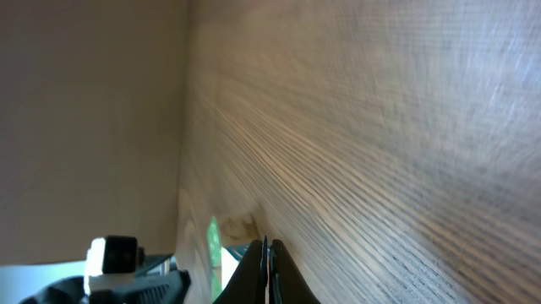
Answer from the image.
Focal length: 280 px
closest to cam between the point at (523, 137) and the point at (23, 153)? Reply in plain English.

Of the point at (523, 137) and the point at (23, 153), the shallower in depth is the point at (523, 137).

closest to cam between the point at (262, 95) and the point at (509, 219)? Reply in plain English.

Of the point at (262, 95) and the point at (509, 219), the shallower in depth is the point at (509, 219).

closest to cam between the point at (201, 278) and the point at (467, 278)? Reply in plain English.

Of the point at (201, 278) and the point at (467, 278), the shallower in depth is the point at (467, 278).

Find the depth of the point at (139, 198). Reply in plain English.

The camera is separated from the point at (139, 198) by 559 millimetres.

